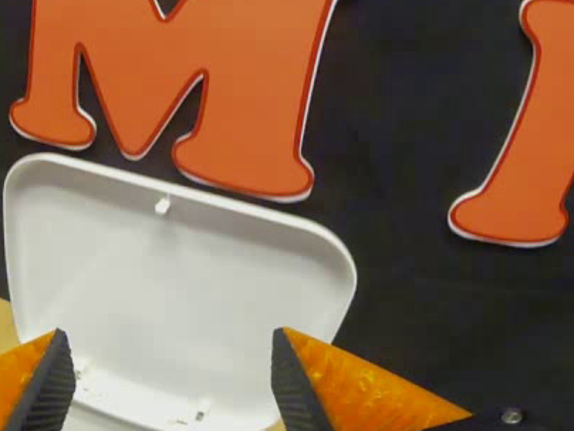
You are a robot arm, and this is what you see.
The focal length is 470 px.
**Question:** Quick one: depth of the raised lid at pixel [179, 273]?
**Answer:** 21.9 cm

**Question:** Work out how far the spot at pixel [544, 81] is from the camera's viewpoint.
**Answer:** 38.9 cm

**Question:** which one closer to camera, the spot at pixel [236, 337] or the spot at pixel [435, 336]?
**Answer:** the spot at pixel [236, 337]

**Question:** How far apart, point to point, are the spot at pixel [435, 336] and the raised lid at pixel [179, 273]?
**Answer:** 46.0 cm

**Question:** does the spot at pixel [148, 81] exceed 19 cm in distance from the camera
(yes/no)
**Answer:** yes

